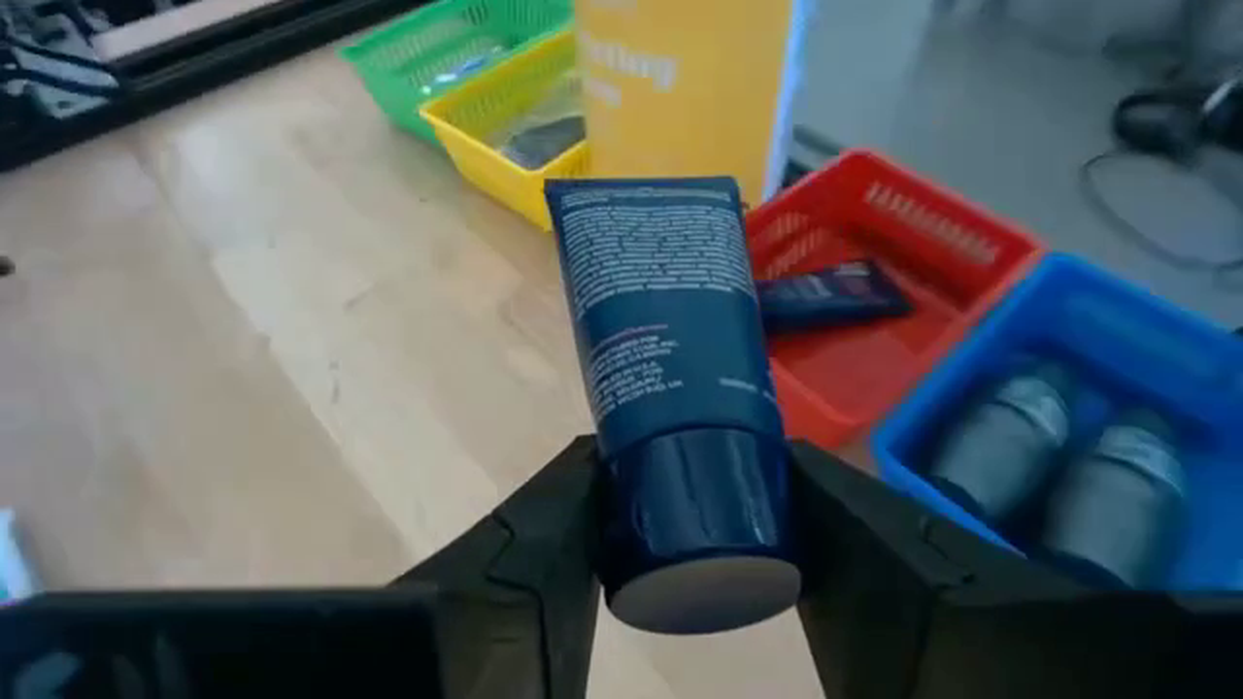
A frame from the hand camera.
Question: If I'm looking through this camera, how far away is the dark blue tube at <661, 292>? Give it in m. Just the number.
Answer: 0.095

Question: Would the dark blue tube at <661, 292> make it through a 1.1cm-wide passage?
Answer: no

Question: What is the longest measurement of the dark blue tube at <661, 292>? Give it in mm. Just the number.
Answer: 72

